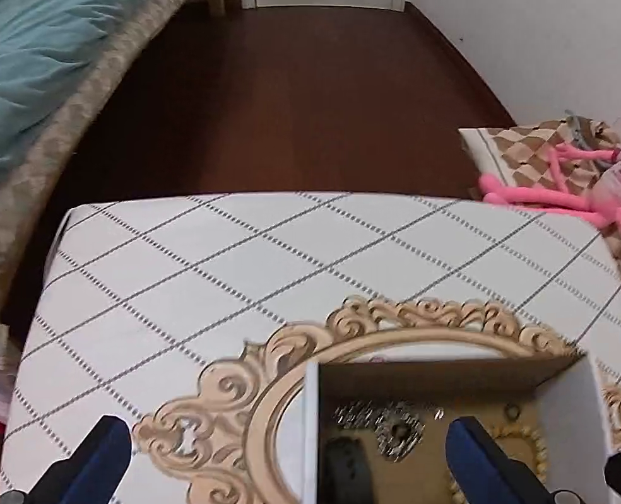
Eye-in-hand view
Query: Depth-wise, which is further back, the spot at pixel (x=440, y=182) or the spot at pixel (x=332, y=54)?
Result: spot at pixel (x=332, y=54)
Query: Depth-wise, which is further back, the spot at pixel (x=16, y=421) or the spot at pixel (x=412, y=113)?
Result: spot at pixel (x=412, y=113)
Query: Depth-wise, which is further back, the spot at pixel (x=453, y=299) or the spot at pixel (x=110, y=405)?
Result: spot at pixel (x=453, y=299)
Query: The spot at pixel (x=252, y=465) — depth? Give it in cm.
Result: 21.0
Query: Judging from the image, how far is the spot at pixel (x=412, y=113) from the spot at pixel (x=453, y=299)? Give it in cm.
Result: 112.7
